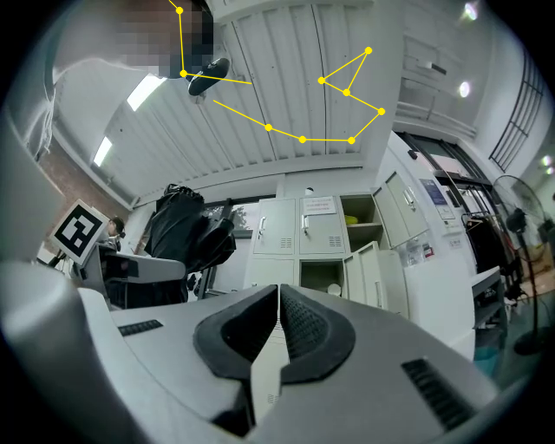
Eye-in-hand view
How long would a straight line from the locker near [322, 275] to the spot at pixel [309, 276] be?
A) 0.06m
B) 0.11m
B
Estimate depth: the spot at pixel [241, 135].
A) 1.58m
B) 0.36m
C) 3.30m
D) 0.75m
A
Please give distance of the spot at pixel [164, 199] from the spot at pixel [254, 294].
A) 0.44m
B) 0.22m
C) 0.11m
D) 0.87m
B
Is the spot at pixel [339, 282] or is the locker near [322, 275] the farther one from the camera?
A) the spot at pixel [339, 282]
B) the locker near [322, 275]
B
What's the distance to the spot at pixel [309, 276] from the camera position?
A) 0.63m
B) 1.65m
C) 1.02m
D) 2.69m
C
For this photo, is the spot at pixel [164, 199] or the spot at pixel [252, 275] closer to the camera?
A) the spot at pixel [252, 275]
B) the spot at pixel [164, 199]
B
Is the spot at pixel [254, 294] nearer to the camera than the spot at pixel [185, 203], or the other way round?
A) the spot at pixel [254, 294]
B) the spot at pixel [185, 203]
A
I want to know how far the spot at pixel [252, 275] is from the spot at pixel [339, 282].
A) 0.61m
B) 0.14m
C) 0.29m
A
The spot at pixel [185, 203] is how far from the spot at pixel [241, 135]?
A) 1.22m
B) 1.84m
B
